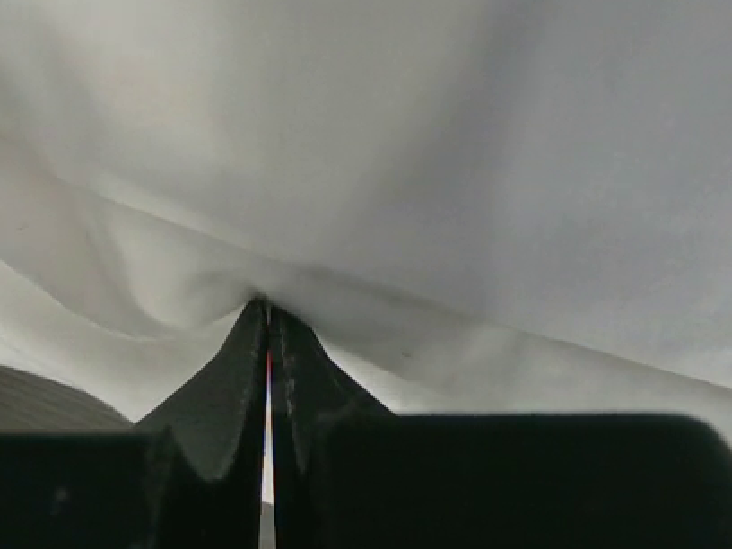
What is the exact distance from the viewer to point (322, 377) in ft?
0.332

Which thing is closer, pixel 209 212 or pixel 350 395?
pixel 350 395

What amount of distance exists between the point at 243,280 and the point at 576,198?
6.5 cm

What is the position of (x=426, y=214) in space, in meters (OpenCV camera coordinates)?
(0.010, -0.010, 0.118)

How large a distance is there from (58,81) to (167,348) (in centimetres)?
6.3

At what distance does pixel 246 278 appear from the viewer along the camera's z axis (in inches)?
5.46

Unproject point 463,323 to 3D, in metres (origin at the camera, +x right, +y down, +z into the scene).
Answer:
(0.017, 0.009, 0.131)

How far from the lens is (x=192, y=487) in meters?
0.041

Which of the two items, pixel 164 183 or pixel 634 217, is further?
pixel 164 183

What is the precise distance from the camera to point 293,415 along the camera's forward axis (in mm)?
87

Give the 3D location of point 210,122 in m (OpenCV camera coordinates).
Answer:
(-0.027, -0.027, 0.120)

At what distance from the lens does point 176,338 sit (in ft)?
0.508

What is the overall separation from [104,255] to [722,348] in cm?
11.6

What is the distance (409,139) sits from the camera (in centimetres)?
11.2

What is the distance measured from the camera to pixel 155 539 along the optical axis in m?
0.033

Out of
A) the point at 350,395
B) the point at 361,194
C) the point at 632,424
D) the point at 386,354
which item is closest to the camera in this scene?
the point at 632,424

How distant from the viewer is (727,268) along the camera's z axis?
4.24 inches

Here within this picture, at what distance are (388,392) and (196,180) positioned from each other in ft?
0.190

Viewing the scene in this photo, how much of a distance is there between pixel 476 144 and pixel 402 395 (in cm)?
5.9

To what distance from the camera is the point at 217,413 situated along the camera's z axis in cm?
8.7

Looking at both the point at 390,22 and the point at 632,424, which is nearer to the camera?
the point at 632,424

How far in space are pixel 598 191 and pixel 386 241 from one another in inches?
1.39

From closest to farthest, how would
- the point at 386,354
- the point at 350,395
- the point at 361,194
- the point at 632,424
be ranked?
the point at 632,424, the point at 350,395, the point at 361,194, the point at 386,354
